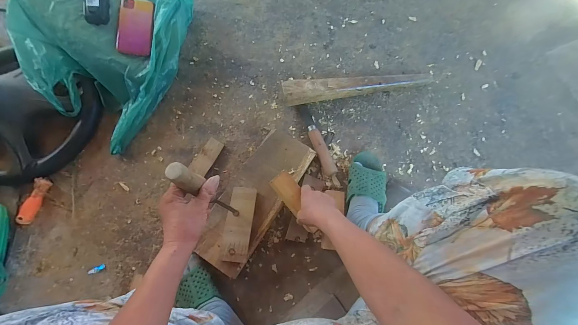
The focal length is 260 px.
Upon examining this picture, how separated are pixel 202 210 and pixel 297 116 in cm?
41.0

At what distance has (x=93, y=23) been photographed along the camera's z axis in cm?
64.4

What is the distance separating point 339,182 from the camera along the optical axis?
65.3 centimetres

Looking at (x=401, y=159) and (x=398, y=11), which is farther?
(x=398, y=11)

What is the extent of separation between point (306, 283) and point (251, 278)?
12.7 cm

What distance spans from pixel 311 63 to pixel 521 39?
67.1 cm

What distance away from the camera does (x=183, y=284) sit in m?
0.56

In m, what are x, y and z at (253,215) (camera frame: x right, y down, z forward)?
(-0.081, 0.121, 0.590)

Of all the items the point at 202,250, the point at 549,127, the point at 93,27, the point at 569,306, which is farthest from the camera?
the point at 549,127

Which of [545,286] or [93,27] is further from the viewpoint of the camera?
[93,27]

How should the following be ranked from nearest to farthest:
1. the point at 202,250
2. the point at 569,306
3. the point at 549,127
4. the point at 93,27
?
the point at 569,306 < the point at 202,250 < the point at 93,27 < the point at 549,127

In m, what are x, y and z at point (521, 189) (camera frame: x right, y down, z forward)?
(0.222, 0.026, 0.246)

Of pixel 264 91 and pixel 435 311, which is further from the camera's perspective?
pixel 264 91

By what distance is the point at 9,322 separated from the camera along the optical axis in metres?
0.27

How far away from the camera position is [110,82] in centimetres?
66.4

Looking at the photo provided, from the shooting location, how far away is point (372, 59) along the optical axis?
0.76 meters

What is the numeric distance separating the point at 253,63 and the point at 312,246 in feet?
1.74

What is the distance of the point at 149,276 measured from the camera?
1.018ft

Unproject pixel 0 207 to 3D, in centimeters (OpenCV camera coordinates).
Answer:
(-67.2, 10.6, 60.1)

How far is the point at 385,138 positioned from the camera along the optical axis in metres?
0.70

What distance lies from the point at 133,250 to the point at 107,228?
0.08 m

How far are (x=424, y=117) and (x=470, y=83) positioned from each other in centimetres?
18.9

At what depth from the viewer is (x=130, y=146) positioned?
2.216 feet
